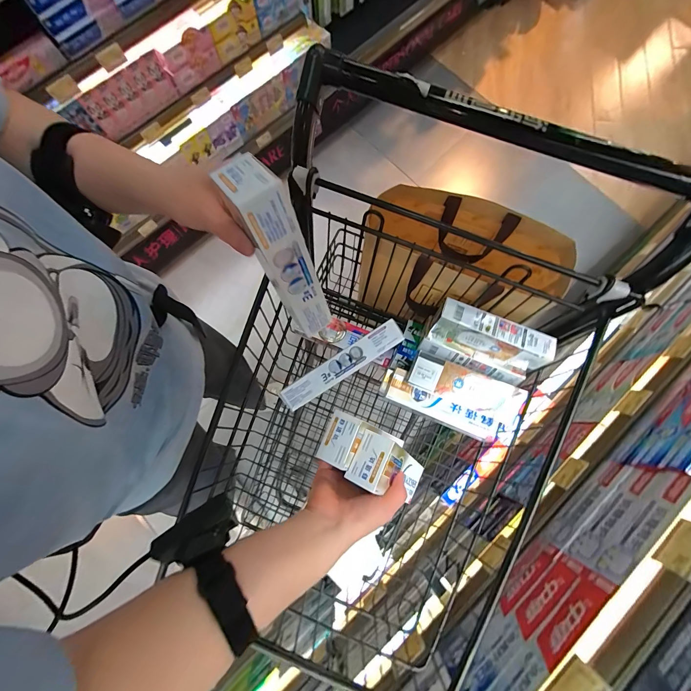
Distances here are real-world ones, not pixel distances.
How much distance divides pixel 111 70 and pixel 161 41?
0.173 metres

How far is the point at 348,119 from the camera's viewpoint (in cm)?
157.8

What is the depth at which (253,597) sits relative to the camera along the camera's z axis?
0.804 feet

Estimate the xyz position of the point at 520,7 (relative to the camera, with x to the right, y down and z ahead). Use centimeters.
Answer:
(99.4, -192.3, 175.6)

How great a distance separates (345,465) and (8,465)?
9.99 inches

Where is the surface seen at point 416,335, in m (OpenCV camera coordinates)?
(0.129, -0.017, 0.561)

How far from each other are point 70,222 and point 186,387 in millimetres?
259

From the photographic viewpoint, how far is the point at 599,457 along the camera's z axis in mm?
564

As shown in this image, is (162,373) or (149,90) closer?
(162,373)

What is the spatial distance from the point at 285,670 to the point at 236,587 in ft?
2.704

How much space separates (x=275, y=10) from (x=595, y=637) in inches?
67.25

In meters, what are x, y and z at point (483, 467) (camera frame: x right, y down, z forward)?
(0.385, 0.341, 0.860)

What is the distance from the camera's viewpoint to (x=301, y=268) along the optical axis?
289 mm

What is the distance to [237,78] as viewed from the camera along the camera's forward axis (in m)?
1.112

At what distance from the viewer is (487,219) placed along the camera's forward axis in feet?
1.706

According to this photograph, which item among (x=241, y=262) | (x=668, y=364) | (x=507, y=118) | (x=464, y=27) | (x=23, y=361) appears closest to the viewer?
(x=23, y=361)

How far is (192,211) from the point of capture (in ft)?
0.912

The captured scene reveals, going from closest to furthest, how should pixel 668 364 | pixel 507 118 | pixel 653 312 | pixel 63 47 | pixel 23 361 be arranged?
pixel 23 361
pixel 507 118
pixel 668 364
pixel 63 47
pixel 653 312

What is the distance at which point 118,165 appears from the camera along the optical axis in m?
0.283

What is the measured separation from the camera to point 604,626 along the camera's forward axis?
0.342 metres

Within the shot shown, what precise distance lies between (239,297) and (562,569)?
1.381 meters

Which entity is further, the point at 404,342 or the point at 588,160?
the point at 404,342

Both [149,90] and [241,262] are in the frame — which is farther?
[241,262]
